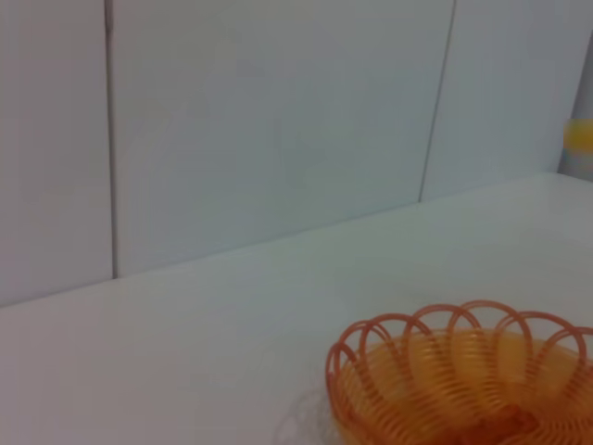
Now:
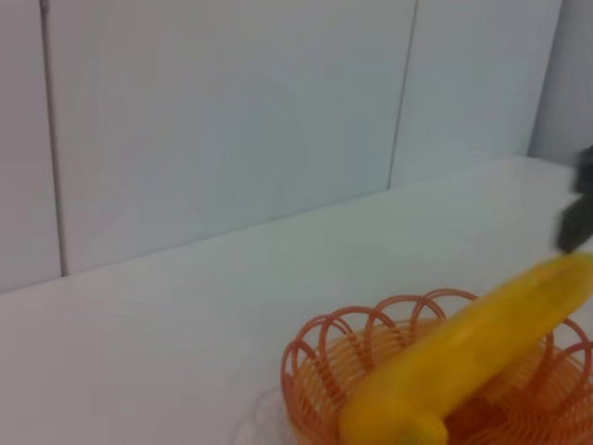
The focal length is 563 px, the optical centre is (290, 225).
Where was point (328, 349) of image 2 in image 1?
[368, 353]
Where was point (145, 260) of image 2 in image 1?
[188, 266]
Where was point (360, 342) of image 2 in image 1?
[398, 348]
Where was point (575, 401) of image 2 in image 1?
out of view
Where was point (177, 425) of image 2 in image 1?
[225, 420]
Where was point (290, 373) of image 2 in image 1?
[333, 372]
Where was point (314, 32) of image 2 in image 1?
[354, 52]
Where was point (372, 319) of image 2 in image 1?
[409, 326]
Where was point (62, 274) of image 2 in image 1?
[114, 276]
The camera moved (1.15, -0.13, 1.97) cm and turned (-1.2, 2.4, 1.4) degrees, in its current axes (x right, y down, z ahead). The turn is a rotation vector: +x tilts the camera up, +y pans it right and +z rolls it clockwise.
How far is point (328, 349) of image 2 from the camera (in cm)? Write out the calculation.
In image 1: (368, 353)
Lens distortion: small
With the camera's turn undone = (368, 353) rotated by (1.2, -2.4, -1.4) degrees = (347, 338)
Parallax in x = 347 − 328 = 19 px
Pixels from centre = 347 − 290 = 57 px
Depth = (focal length × move right − pixels from centre × move ahead) ÷ parallax = (563 × 1.15 − 57 × 1.97) ÷ 19 = (647.45 − 112.29) ÷ 19 = 535.16 ÷ 19 = 28.2 cm
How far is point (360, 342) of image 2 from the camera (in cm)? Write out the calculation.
In image 1: (398, 348)
Lens distortion: small
With the camera's turn undone = (398, 348) rotated by (1.2, -2.4, -1.4) degrees = (376, 333)
Parallax in x = 376 − 360 = 16 px
Pixels from centre = 376 − 290 = 86 px
Depth = (focal length × move right − pixels from centre × move ahead) ÷ parallax = (563 × 1.15 − 86 × 1.97) ÷ 16 = (647.45 − 169.42) ÷ 16 = 478.03 ÷ 16 = 29.9 cm
